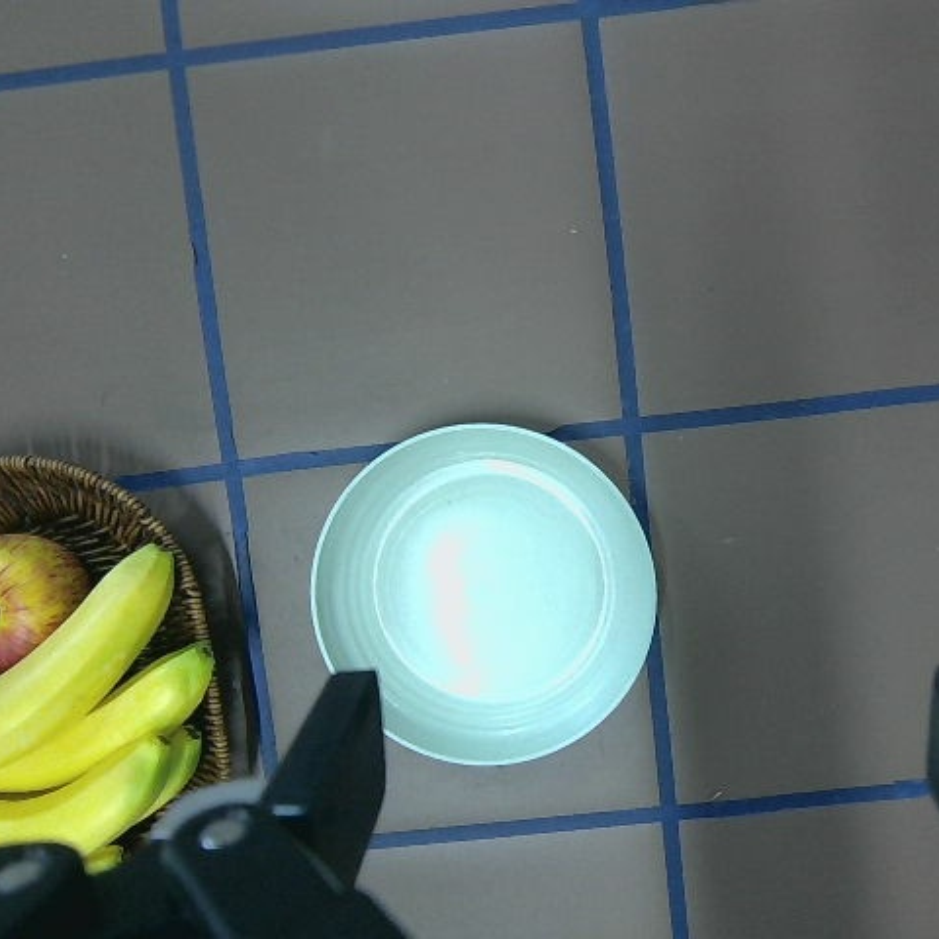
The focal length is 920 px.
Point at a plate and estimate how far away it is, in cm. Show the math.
Pixel: (484, 572)
Opposite edges: (372, 462), (599, 721)
Size in pixels = sqrt((599 - 372)^2 + (721 - 462)^2) = 344 px
Actual size ≈ 19.6 cm
Distance = focal length * actual size / size in pixels = 920 * 19.6 / 344 = 52.4 cm
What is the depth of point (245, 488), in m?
0.54
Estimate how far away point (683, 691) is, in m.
0.55
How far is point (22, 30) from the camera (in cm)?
51.5
